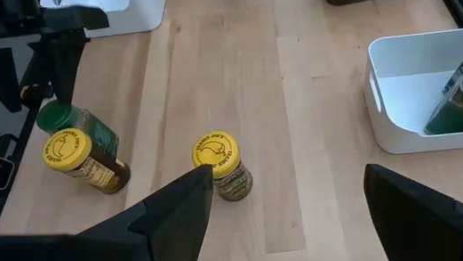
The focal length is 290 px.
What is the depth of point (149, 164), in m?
0.417
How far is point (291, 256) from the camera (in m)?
0.337
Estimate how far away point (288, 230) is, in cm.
35.2
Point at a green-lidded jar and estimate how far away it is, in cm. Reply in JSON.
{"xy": [59, 116], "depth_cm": 34.0}
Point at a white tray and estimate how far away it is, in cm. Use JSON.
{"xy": [413, 62], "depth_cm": 41.1}
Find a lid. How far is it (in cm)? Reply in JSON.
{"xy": [67, 146], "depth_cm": 31.7}
